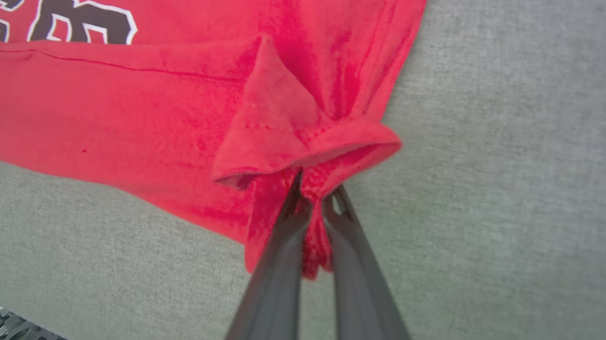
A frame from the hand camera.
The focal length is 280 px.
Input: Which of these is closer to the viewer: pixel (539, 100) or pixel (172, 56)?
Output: pixel (539, 100)
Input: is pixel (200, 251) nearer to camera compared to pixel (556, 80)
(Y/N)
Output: N
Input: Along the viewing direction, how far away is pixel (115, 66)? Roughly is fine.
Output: 14 cm
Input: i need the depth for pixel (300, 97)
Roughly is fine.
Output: 12 cm
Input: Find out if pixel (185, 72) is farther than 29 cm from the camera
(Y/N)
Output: N
